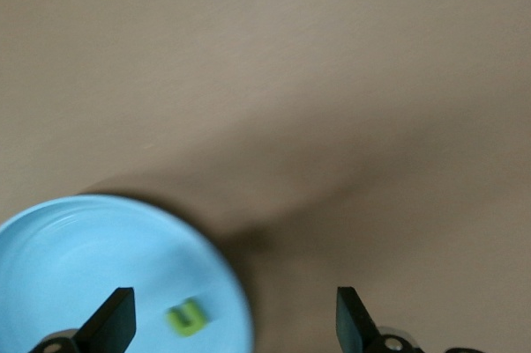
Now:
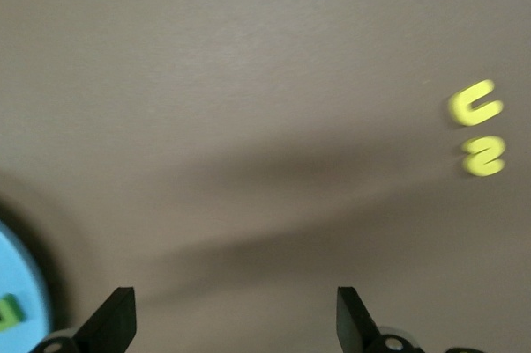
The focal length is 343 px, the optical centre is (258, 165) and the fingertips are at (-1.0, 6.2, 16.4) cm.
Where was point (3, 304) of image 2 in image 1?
[186, 307]
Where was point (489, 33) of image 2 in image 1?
out of view
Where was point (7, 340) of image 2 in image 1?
[193, 344]
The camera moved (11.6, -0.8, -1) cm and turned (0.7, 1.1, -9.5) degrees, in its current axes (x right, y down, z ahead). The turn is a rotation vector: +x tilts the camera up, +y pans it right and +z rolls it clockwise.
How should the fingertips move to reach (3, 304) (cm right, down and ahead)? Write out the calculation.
Match in image 1: (186, 307)
Lens distortion: small
Without the rotation = (186, 307) rotated by (-0.7, -1.1, 9.5) degrees = (156, 298)
Shift in x = 156 − 3 = 153 px
Pixels from centre = 156 − 258 = -102 px
Depth = (focal length × move right − pixels from centre × move ahead) ÷ shift = (343 × 11.6 − (-102) × (-1)) ÷ 153 = (3978.8 − 102) ÷ 153 = 3876.8 ÷ 153 = 25.3 cm
Right of the camera ≈ -19.0 cm
Down from the camera ≈ 10.4 cm
Offset = (right, down, depth) − fingertips = (-19.0, 10.4, 25.3) − (-1.0, 6.2, 16.4) = (-18.0, 4.2, 8.9) cm
Between the fingers? no
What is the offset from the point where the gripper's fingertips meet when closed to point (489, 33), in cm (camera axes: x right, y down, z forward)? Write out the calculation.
Match in image 1: out of view, so can't triangulate
Depth by eye ≈ 20.6 cm
Right of the camera ≈ 14.1 cm
Down from the camera ≈ -8.0 cm
Offset = (right, down, depth) − fingertips = (14.1, -8.0, 20.6) − (-1.0, 6.2, 16.4) = (15.1, -14.2, 4.2) cm
Between the fingers? no
